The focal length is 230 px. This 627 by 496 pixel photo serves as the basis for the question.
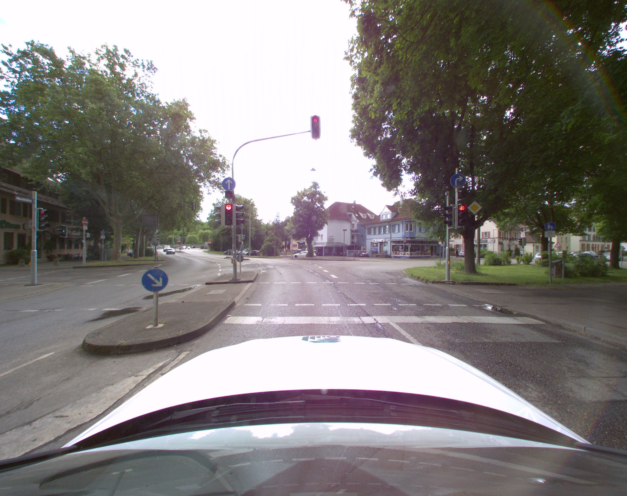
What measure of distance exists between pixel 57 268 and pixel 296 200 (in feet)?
86.9

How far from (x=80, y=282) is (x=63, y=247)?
87.8 ft

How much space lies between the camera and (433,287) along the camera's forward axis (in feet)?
30.9

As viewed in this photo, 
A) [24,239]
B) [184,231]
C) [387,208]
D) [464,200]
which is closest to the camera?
[464,200]

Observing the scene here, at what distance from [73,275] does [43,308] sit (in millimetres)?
11837

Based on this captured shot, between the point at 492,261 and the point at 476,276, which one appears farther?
the point at 492,261

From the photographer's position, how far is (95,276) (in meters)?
14.4

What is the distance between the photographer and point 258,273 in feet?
47.3

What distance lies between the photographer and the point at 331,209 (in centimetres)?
6033

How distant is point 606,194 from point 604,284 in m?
6.20

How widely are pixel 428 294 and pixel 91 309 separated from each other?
9.78 meters

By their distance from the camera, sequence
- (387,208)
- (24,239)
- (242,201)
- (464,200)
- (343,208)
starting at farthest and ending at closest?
1. (242,201)
2. (343,208)
3. (387,208)
4. (24,239)
5. (464,200)

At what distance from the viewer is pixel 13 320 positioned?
5.28 m

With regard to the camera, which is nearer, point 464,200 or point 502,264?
point 464,200

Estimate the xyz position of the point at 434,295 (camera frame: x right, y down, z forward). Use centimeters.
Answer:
(386, 159, 778)

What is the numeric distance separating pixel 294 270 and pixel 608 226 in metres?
23.5

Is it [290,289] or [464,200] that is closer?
[290,289]

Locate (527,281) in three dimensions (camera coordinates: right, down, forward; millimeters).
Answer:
(10138, 1667, 11354)

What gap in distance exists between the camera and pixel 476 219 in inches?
621

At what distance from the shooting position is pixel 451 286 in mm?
9581

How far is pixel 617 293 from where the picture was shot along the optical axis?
853cm

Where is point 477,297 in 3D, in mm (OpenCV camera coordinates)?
(5013, 1588, 7383)

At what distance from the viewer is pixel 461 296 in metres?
7.60
